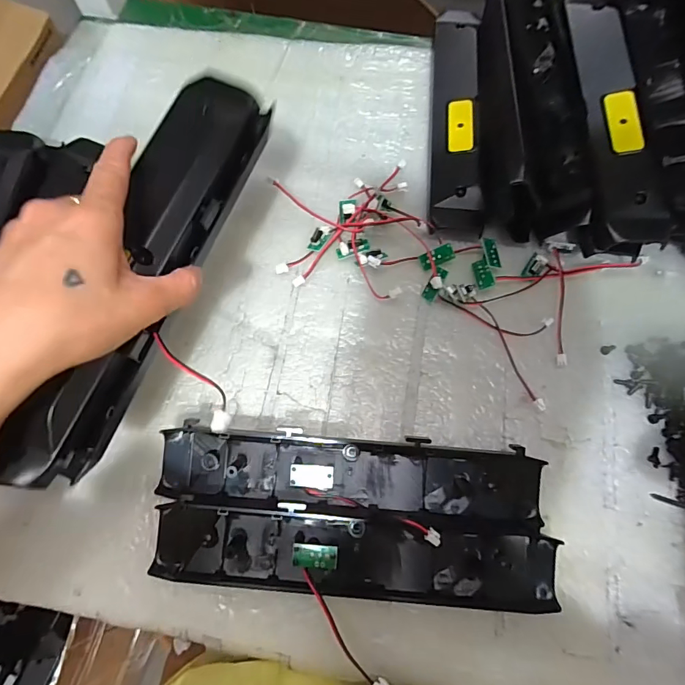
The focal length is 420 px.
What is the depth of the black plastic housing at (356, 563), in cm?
29.0
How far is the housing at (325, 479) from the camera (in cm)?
30.7
